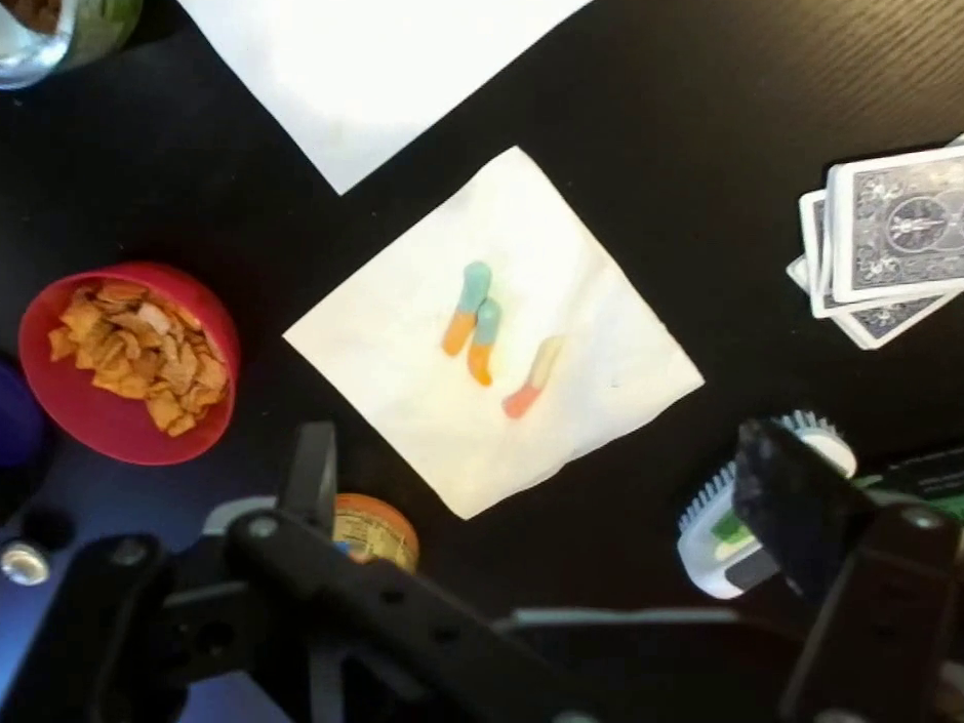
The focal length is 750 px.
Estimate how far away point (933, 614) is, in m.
0.09
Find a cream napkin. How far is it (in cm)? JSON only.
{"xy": [406, 394], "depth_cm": 43.7}
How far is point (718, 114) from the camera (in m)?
0.34
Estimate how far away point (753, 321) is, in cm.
38.1
